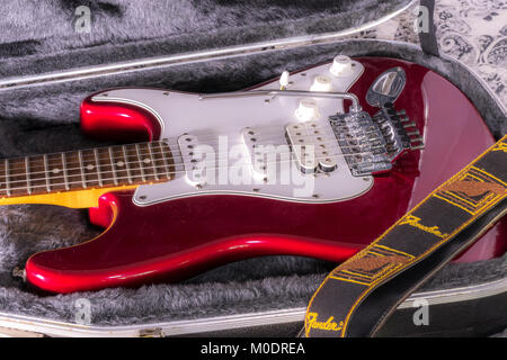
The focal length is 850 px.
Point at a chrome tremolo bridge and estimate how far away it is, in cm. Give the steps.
Location: (374, 138)
Opposite edges: (338, 142), (419, 135)
Span in the image = sqrt((419 - 338)^2 + (142 - 135)^2) = 81 px
Physical span: about 7.3 cm
Distance from the camera = focal length * physical span / span in the image = 850 * 7.3 / 81 = 76.6 cm
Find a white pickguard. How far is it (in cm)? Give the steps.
Location: (232, 126)
Opposite edges: (92, 99), (372, 178)
Span in the image = sqrt((372 - 92)^2 + (178 - 99)^2) = 291 px
Physical span: about 26.8 cm
Distance from the camera = focal length * physical span / span in the image = 850 * 26.8 / 291 = 78.3 cm
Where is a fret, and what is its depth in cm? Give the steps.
Location: (89, 168)
Opposite edges: (87, 150), (92, 187)
Span in the image = sqrt((92 - 87)^2 + (187 - 150)^2) = 37 px
Physical span: about 3.2 cm
Distance from the camera = focal length * physical span / span in the image = 850 * 3.2 / 37 = 73.5 cm
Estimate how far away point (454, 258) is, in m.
0.710
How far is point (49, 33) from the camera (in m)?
0.785
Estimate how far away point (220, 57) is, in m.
0.830
